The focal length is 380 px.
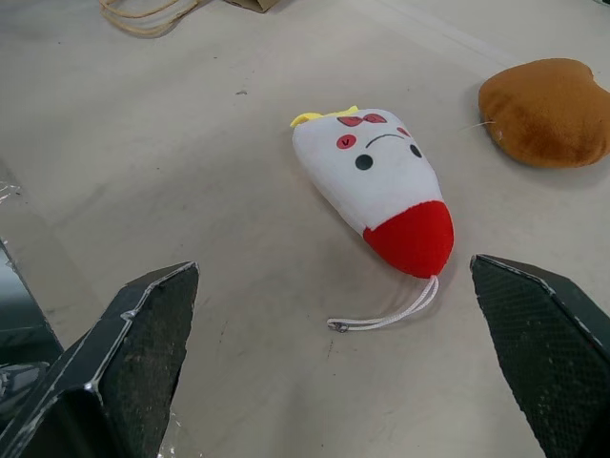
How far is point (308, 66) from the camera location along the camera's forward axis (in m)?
0.297

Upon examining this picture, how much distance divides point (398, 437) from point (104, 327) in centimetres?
13.3

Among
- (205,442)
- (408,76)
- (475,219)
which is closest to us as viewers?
(205,442)

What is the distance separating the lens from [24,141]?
0.248m

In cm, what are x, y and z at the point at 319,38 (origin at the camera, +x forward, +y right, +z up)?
(31.9, 1.7, 16.2)

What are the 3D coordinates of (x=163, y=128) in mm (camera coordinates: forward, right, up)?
(256, -94, 69)

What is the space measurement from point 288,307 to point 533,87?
0.222 metres

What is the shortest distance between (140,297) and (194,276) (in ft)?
0.082

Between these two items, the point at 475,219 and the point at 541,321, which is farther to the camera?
the point at 475,219

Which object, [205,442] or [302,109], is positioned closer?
[205,442]

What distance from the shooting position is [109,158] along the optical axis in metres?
0.240

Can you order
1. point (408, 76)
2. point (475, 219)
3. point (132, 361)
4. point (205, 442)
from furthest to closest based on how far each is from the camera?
point (408, 76), point (475, 219), point (205, 442), point (132, 361)

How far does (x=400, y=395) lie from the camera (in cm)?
16.1

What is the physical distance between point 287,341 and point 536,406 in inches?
4.55

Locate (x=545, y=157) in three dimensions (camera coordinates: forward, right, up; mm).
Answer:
(232, 154, 44)

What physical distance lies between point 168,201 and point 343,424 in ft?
0.498

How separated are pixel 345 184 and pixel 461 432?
0.129 meters

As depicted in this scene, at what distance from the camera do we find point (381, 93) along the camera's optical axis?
0.277m

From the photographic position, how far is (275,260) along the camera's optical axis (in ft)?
0.653

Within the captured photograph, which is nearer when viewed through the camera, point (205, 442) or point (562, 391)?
point (562, 391)

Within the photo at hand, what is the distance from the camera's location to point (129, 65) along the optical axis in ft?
0.966

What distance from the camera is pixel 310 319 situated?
182mm

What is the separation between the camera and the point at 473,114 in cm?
26.0
